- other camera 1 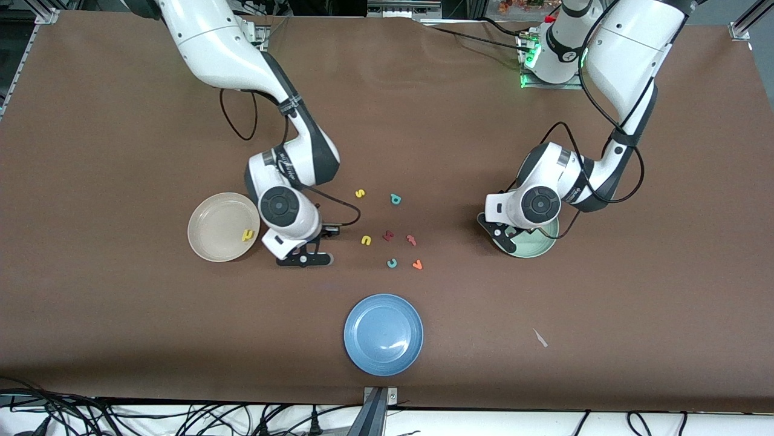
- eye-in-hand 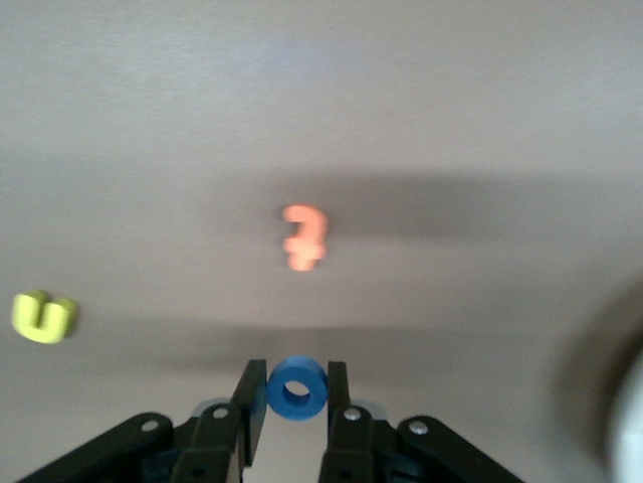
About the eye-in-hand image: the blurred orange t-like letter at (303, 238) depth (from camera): 18 cm
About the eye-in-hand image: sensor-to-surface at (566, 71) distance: 17 cm
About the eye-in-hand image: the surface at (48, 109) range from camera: 17 cm
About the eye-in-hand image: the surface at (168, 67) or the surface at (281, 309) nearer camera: The surface at (168, 67)
